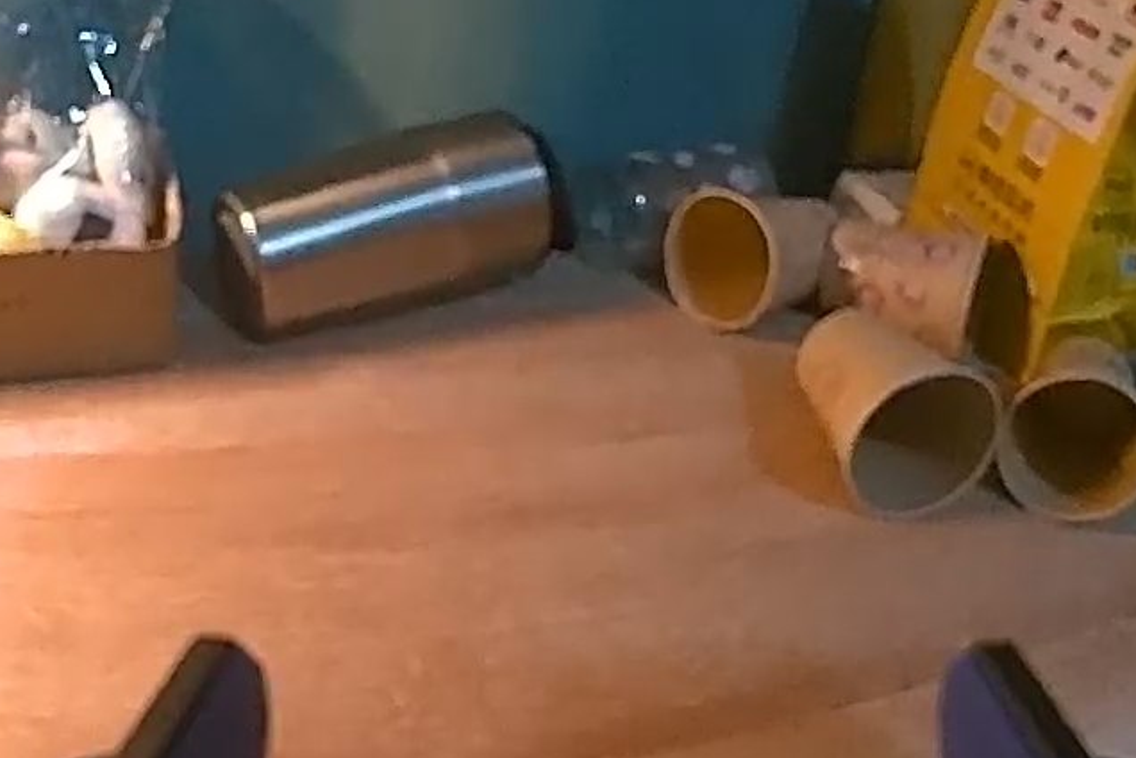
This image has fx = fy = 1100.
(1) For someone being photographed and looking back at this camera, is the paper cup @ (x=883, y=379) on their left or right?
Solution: left
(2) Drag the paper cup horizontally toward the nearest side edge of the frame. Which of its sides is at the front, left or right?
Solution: right
